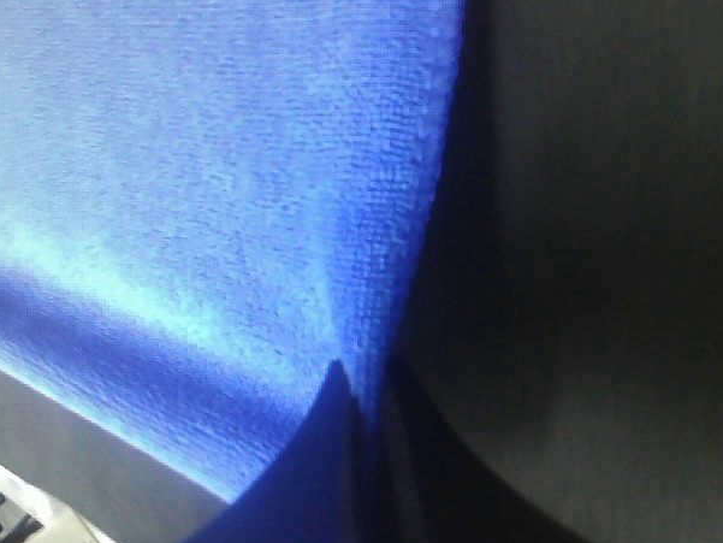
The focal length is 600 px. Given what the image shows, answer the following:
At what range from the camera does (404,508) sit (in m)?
0.071

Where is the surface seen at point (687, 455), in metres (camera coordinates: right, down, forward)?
(0.051, 0.029, 0.097)

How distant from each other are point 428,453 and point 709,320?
45 millimetres

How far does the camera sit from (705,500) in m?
0.098

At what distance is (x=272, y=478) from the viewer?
78 mm

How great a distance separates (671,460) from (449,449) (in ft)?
0.134

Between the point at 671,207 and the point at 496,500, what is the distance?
0.047 m

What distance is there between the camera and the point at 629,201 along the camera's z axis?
0.286 ft

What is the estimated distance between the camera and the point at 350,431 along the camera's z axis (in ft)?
0.302

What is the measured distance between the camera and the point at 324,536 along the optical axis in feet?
0.211

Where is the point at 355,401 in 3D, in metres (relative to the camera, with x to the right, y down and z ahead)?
(-0.001, 0.022, 0.102)

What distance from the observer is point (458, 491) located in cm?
7.4

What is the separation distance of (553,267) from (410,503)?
0.045 m

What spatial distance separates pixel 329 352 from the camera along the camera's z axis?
0.129 metres

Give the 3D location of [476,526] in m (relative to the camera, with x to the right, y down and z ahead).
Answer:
(0.012, 0.027, 0.066)

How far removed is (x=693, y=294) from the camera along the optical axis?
8.7 centimetres
